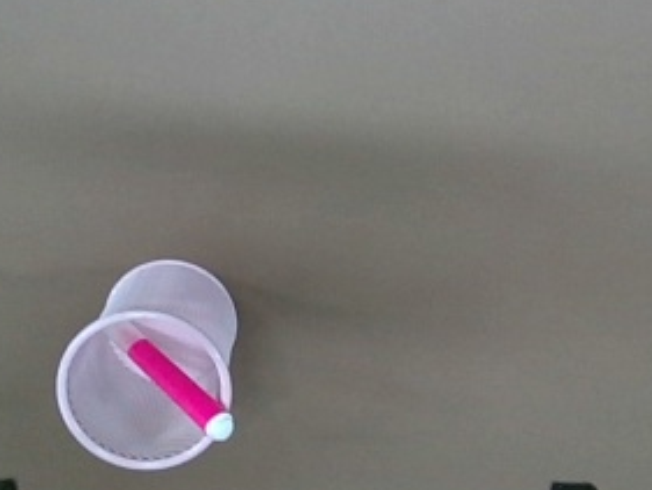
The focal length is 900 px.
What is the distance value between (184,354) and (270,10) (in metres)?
0.215

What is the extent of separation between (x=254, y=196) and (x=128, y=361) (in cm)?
12.9

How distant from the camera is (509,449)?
60.4cm

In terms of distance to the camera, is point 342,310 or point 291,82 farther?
point 342,310

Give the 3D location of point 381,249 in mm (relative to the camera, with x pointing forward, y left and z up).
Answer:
(560, -35, -2)

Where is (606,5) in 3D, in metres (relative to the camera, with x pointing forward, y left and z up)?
(0.516, -0.166, 0.141)

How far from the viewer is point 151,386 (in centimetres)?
56.6

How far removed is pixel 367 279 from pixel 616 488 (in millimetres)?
225

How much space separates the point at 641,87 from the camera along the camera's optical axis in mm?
531

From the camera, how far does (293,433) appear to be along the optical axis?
59.8 centimetres

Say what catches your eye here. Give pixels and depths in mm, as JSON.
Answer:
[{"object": "pink cup", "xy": [105, 419], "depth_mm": 511}]

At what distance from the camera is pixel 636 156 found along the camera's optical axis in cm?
54.4

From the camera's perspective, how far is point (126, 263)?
1.840 ft

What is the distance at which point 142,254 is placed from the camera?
0.559m

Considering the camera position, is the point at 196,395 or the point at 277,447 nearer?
the point at 196,395

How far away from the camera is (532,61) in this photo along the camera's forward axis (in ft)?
1.725

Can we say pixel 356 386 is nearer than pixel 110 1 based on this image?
No

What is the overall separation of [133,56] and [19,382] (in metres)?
0.222
